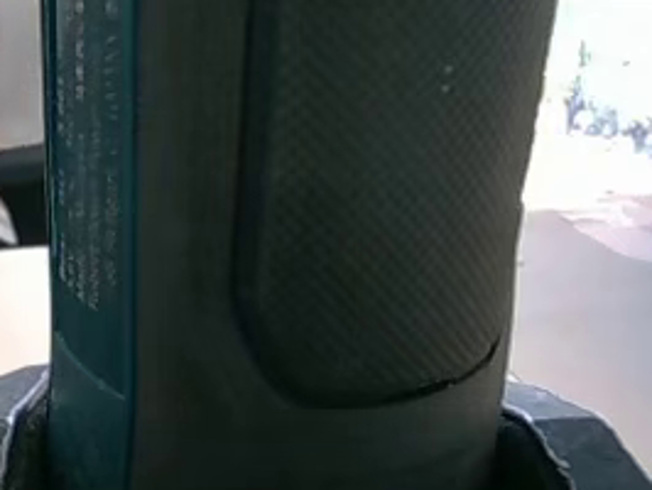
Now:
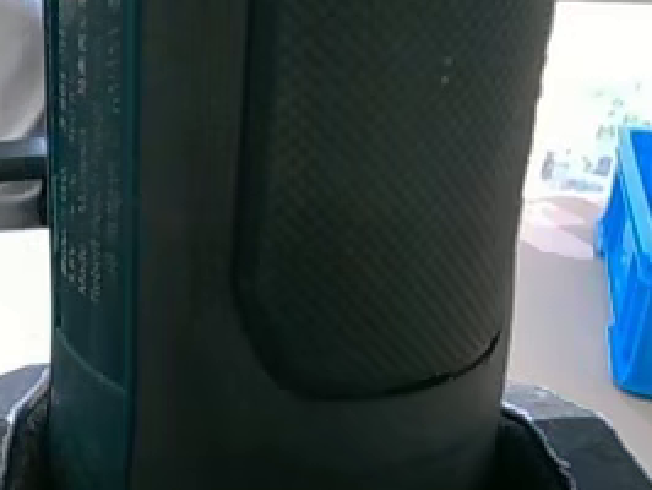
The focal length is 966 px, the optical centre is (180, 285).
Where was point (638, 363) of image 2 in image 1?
out of view
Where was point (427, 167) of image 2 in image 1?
on the gripper
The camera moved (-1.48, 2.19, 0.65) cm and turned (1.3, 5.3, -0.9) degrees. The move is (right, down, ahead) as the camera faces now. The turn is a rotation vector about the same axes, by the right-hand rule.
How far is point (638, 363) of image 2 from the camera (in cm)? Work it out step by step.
In image 1: out of view, so can't triangulate
Depth by eye ≈ 48.9 cm
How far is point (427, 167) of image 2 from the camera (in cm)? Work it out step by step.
In image 1: it moves with the camera, so can't triangulate
Depth by eye ≈ 6.0 cm
